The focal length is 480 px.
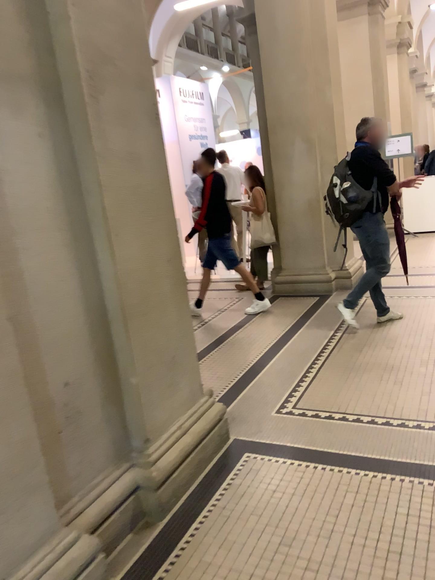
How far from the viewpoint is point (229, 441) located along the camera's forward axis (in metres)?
2.72

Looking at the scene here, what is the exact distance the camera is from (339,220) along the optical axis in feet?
13.4

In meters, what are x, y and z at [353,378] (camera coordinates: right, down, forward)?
(0.92, 0.62, 3.31)

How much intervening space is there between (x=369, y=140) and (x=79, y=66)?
112 inches

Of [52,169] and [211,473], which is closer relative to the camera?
[52,169]

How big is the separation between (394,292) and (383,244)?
3.34ft

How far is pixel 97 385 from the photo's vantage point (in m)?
2.07

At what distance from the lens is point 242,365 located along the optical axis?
378cm

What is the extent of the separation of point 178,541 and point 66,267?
1.22 m

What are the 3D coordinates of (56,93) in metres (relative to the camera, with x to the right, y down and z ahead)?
(-0.64, -0.77, 1.90)

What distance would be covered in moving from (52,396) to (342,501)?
4.32ft

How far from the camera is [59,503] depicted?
184 centimetres

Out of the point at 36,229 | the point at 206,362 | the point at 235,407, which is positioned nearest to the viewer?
the point at 36,229

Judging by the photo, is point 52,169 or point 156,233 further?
point 156,233

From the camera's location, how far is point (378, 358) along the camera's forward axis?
358cm

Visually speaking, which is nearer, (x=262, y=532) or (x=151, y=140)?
(x=262, y=532)

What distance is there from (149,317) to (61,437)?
66cm

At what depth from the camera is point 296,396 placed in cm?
314

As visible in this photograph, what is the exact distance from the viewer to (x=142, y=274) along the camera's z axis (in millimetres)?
2227

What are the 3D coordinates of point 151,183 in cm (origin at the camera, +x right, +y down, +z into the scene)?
(-32, -50, 231)

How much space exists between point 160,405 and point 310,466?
80 centimetres

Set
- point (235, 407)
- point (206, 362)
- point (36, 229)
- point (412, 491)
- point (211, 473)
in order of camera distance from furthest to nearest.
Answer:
point (206, 362), point (235, 407), point (211, 473), point (412, 491), point (36, 229)

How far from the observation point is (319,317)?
476cm
